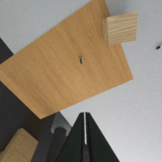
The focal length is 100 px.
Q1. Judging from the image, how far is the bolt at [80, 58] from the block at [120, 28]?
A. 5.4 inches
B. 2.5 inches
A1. A.

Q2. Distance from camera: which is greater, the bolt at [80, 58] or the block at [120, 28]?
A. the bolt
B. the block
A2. A.

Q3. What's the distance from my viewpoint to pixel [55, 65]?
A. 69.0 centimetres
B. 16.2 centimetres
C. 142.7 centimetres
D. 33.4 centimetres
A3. D.

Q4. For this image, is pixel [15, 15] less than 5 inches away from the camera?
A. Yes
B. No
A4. B.

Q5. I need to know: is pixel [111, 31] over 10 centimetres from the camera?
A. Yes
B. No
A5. A.

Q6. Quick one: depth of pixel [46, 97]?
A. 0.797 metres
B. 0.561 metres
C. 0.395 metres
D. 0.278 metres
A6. C.

